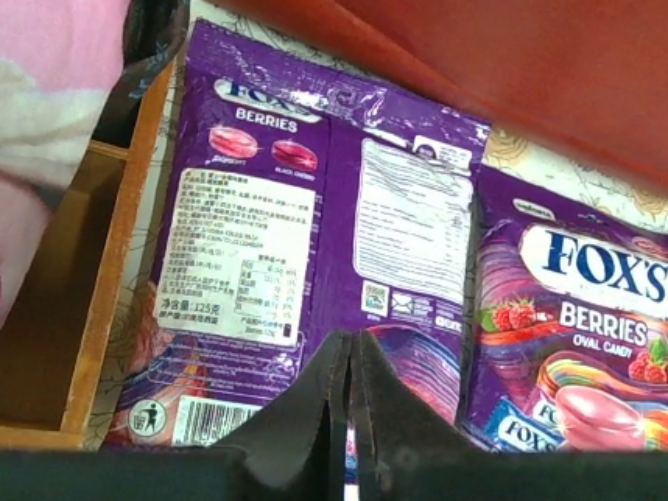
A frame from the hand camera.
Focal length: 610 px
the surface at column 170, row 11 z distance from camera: 18 cm.
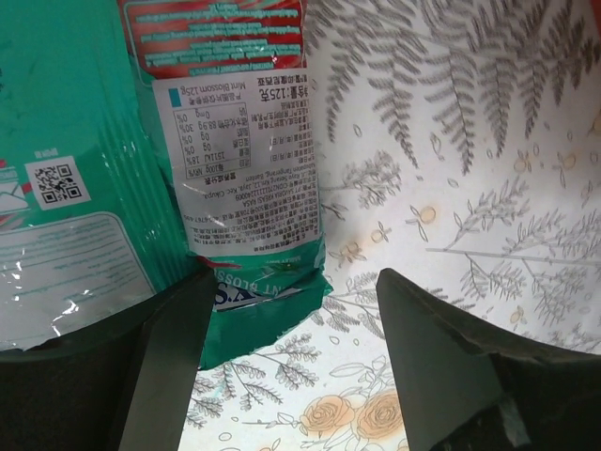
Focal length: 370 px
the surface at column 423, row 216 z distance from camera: 17 cm.
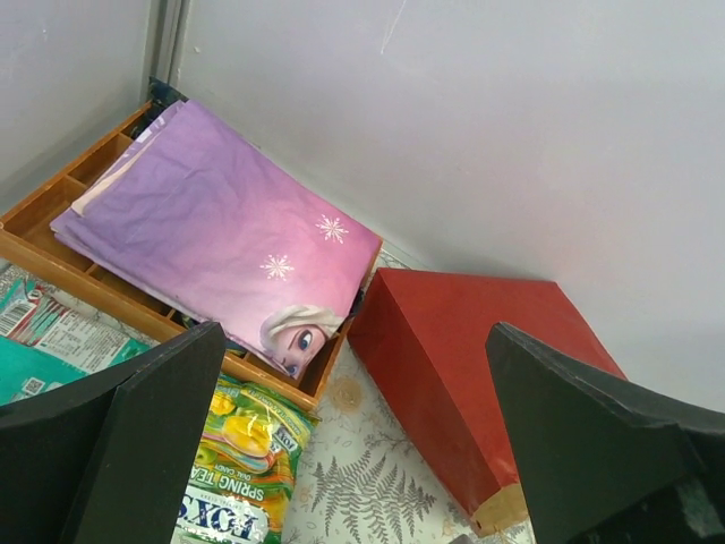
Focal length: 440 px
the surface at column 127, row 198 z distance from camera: 43 cm.
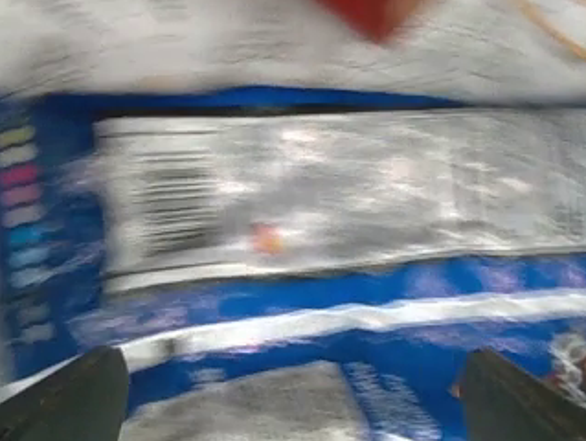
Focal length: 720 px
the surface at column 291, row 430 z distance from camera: 26 cm.
